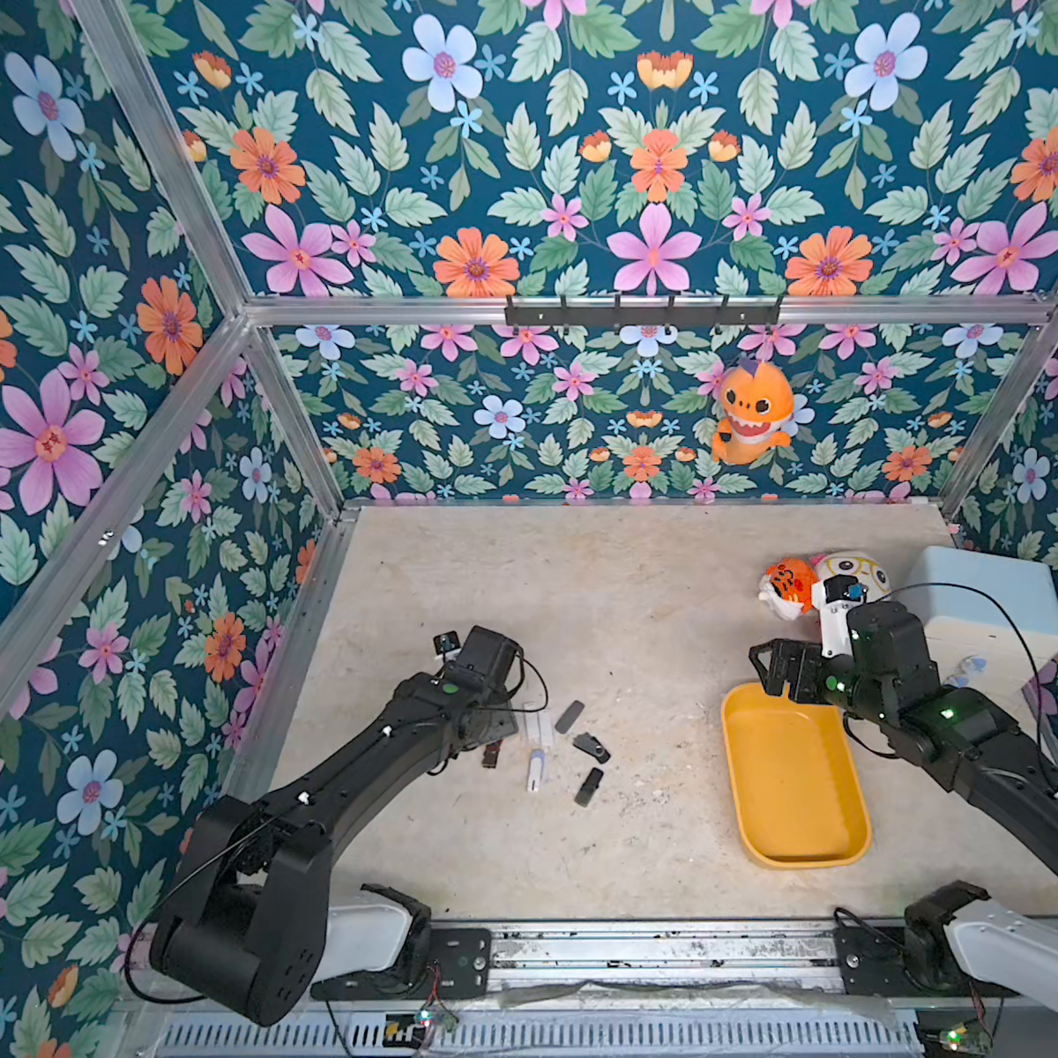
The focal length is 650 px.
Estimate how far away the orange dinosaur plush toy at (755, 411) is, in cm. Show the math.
Real size ≈ 10.9 cm
Edge pixels: (719, 408), (791, 414)
Apparent size = √((791 − 719)² + (414 − 408)²) = 72 px
Depth = focal length × real size / apparent size = 650 × 10.9 / 72 = 98.4 cm
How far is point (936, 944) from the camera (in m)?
0.657
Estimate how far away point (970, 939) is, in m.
0.615
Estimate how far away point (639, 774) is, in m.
0.900
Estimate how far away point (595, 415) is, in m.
1.117
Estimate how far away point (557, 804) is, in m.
0.872
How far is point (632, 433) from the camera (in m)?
1.154
